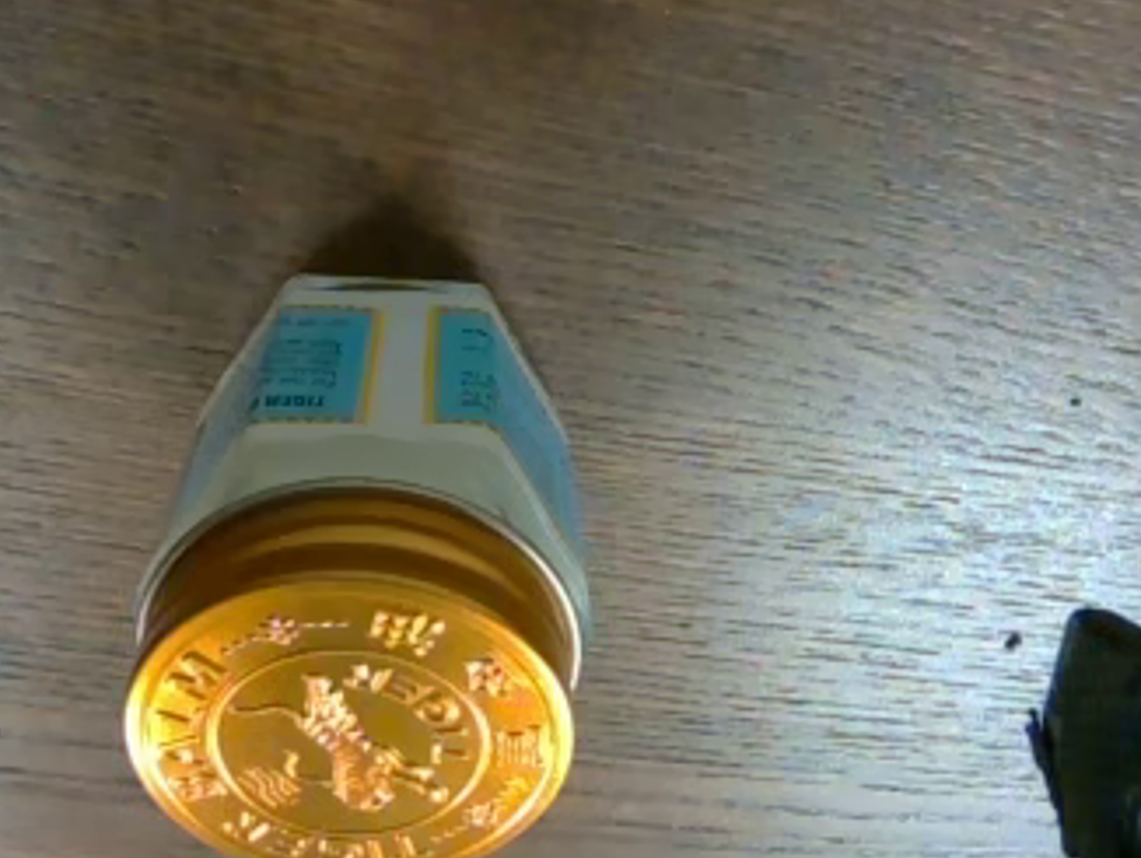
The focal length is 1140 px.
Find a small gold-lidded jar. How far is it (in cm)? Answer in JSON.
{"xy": [369, 590], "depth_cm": 8.7}
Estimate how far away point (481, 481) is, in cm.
9.8
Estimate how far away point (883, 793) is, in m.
0.18
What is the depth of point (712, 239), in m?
0.13
